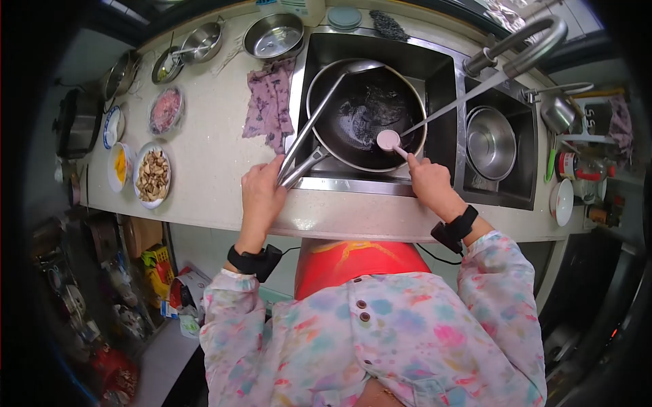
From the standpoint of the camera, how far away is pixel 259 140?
399 millimetres

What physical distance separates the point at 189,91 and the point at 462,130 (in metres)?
0.686

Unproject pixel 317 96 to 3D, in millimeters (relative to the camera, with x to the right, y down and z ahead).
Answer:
(-56, -266, 429)

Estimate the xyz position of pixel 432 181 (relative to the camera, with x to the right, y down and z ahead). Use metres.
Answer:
(0.163, -0.055, 0.348)

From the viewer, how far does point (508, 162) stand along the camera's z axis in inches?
19.24

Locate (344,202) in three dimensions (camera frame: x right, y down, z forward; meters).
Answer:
(0.007, -0.020, 0.431)

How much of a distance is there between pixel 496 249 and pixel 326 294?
0.876 feet

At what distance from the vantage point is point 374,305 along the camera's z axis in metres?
0.209

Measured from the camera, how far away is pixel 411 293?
0.216m

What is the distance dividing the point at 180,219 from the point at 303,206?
34.3 centimetres

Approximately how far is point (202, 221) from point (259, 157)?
0.724ft

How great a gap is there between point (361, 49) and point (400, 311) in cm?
69.3

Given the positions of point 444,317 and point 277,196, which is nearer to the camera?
point 444,317

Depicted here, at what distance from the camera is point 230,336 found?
0.217 metres

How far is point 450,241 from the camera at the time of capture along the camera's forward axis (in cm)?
35.4

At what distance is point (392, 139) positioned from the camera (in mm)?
517

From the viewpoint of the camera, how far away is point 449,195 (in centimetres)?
33.0

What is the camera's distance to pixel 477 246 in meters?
0.287

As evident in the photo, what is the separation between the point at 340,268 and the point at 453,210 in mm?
215
